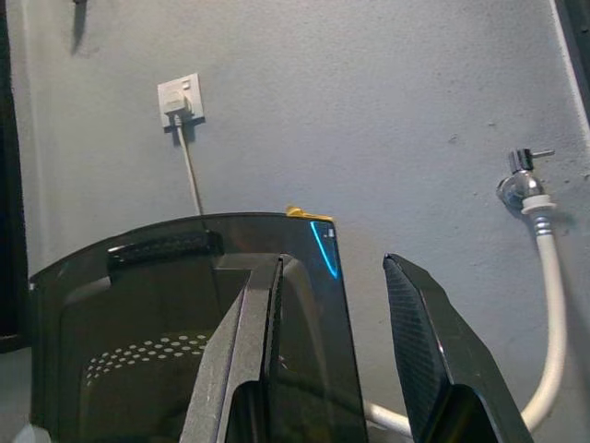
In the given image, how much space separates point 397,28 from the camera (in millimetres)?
645

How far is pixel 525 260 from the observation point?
507mm

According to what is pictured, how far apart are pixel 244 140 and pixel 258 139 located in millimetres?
28

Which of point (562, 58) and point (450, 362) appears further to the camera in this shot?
point (562, 58)

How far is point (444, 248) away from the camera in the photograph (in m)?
0.543

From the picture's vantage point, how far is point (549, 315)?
0.428 meters

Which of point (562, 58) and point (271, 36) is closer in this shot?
point (562, 58)

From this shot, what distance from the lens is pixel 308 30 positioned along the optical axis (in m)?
0.699

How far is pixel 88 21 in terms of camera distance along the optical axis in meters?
0.903

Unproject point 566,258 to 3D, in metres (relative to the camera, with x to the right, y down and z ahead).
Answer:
(0.358, 0.055, 0.490)

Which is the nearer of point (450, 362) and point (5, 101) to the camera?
point (450, 362)

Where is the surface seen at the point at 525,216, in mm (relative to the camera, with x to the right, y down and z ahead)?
(322, -2, 518)

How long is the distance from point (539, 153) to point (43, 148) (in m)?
0.989

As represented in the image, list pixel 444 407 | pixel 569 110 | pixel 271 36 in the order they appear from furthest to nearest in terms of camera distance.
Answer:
pixel 271 36 → pixel 569 110 → pixel 444 407

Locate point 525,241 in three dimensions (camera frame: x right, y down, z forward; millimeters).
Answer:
(318, 33, 514)

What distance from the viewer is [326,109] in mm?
653

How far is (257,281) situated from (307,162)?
1.838 ft

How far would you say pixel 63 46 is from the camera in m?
0.908

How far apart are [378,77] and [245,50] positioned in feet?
0.897

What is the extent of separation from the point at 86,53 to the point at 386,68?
0.709 metres

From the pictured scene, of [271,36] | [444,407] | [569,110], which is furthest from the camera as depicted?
[271,36]

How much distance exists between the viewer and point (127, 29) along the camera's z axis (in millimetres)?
856

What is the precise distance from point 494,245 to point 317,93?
382 millimetres
